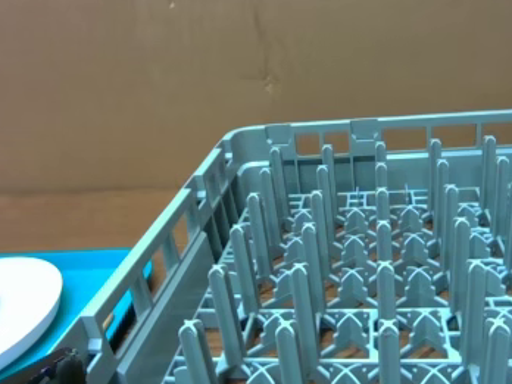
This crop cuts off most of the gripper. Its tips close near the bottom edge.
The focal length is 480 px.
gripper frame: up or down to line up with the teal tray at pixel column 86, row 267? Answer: down
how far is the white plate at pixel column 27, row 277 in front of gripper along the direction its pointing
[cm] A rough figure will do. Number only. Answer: 28
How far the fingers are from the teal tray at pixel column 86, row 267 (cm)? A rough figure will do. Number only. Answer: 44
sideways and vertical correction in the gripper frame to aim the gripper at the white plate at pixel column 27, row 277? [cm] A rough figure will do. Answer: left by 26; down by 17
